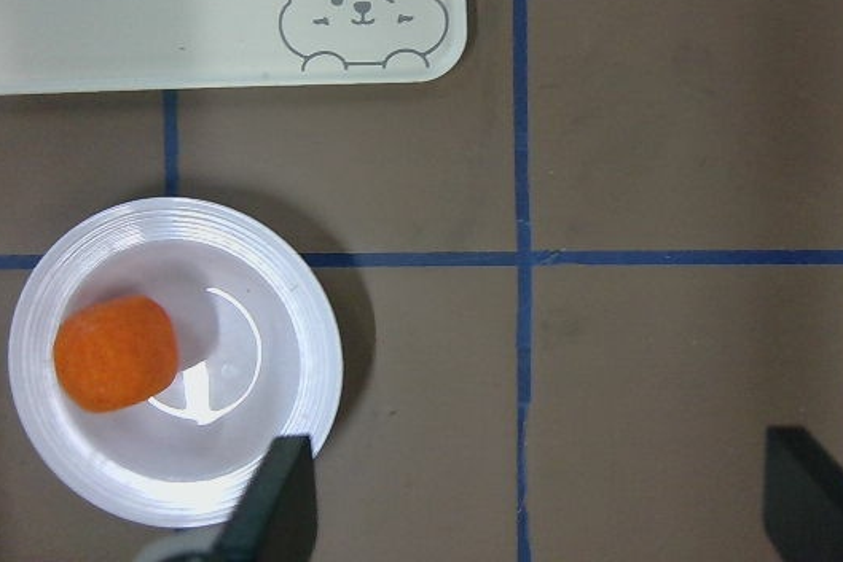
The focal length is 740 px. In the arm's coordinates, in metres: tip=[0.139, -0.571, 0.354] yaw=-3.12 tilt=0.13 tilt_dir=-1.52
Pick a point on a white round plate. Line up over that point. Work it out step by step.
White round plate: at (169, 459)
Where the gripper would land: (501, 274)
Gap right in the image ≈ -0.232 m
Gap up in the image ≈ -0.121 m
Image right, in the arm's axes = (cos(yaw), sin(yaw)) = (cos(-3.12), sin(-3.12)) = (-1.000, -0.022)
Image up, in the arm's axes = (-sin(yaw), cos(yaw)) = (0.022, -1.000)
Move = gap right · image right + gap up · image up = -0.232 · (-1.000, -0.022) + (-0.121) · (0.022, -1.000) = (0.229, 0.126) m
New position = tip + move = (0.139, -0.571) + (0.229, 0.126) = (0.368, -0.445) m
Distance to move = √(0.229² + 0.126²) = 0.261 m
Lined up before the move (within 0.02 m)? 0.261 ≥ 0.02, so no
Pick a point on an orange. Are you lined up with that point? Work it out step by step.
Orange: at (117, 351)
Where the gripper would land: (501, 274)
Gap right in the image ≈ -0.240 m
Gap up in the image ≈ -0.035 m
Image right, in the arm's axes = (cos(yaw), sin(yaw)) = (cos(-3.12), sin(-3.12)) = (-1.000, -0.022)
Image up, in the arm's axes = (-sin(yaw), cos(yaw)) = (0.022, -1.000)
Move = gap right · image right + gap up · image up = -0.240 · (-1.000, -0.022) + (-0.035) · (0.022, -1.000) = (0.239, 0.040) m
New position = tip + move = (0.139, -0.571) + (0.239, 0.040) = (0.378, -0.531) m
Distance to move = √(0.239² + 0.040²) = 0.242 m
Lined up (within 0.02 m)? 0.242 ≥ 0.02, so no
